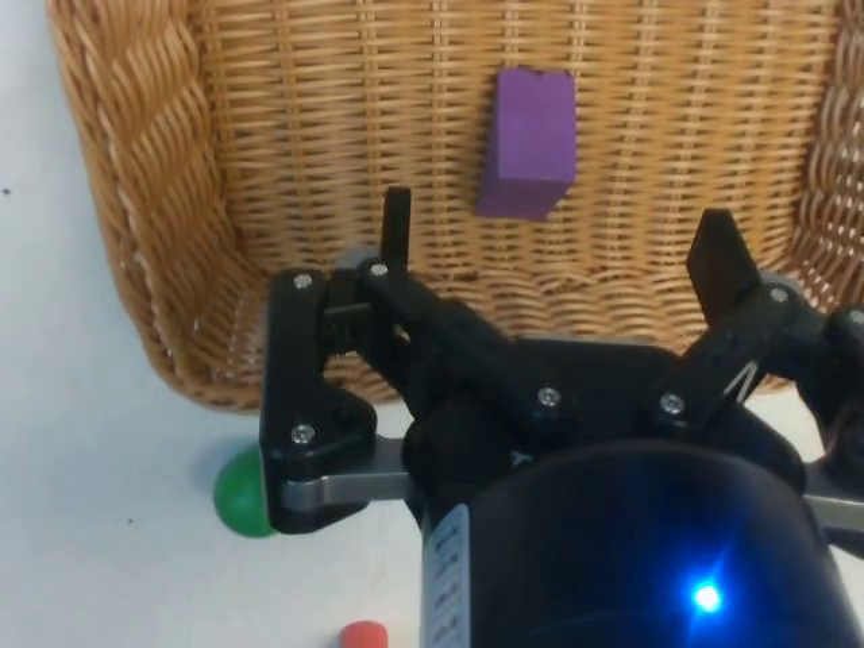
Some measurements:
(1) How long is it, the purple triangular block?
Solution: approx. 5.7 centimetres
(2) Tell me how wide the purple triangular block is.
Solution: approx. 3.2 centimetres
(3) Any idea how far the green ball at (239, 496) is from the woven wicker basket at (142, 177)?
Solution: approx. 16.8 centimetres
